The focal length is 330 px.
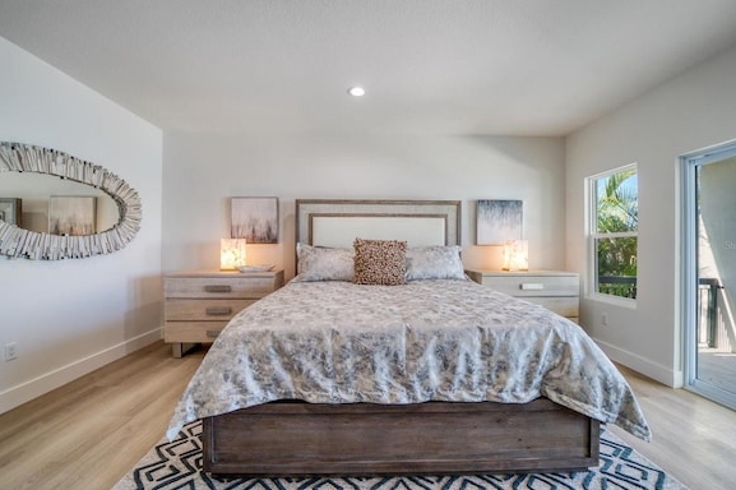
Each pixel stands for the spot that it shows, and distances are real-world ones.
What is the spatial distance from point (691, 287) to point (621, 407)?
5.57 ft

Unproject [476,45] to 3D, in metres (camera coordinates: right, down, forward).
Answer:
(0.68, -1.26, 2.08)

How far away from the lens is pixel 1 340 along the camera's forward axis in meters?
2.09

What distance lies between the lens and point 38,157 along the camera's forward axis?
229cm

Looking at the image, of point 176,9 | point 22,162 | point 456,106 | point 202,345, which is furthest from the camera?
point 202,345

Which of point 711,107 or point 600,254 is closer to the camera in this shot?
point 711,107

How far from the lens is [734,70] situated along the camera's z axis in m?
2.13

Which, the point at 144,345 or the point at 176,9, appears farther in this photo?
the point at 144,345

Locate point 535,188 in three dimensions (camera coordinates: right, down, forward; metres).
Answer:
(1.95, -0.66, 3.84)

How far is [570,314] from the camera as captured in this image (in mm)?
3309

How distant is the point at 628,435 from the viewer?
189 cm

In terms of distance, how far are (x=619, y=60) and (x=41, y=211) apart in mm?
4199

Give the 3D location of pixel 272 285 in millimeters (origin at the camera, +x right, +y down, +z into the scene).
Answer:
(-934, 392, 3180)

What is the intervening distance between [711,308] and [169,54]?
427 cm

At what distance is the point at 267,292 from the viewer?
3.16 metres

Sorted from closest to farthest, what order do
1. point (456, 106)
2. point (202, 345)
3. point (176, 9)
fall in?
point (176, 9) → point (456, 106) → point (202, 345)

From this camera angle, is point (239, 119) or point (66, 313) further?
point (239, 119)

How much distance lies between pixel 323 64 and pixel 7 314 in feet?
8.81

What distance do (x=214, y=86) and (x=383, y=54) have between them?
4.60 feet

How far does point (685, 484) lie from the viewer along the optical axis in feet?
4.88

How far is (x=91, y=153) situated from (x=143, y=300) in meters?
1.50

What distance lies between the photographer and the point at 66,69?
95.0 inches

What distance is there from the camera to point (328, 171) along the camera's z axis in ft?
12.3
